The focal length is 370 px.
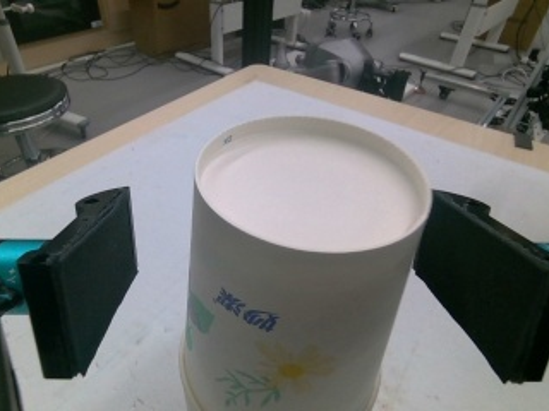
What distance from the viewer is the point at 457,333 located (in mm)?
276

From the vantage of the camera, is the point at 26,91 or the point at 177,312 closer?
the point at 177,312

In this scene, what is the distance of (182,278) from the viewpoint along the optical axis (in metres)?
0.29

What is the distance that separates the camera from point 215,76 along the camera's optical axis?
222.1 cm

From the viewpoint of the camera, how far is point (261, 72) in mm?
670

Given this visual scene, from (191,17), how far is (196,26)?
2.74 inches

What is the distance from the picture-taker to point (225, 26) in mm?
2077

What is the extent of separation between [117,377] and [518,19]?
11.461 feet

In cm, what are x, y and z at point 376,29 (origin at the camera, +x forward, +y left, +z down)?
(315.9, -83.9, -146.0)

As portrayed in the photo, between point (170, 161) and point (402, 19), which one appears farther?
point (402, 19)

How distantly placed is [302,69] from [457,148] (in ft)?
5.79

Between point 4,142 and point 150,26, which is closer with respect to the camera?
point 4,142

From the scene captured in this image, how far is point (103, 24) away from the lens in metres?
2.41

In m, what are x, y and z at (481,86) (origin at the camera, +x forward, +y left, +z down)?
(2.257, -1.191, -0.692)

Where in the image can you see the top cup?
[307, 283]

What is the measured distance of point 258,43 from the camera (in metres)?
1.33

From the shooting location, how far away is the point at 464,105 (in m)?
2.10

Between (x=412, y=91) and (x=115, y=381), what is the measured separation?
222.5 centimetres
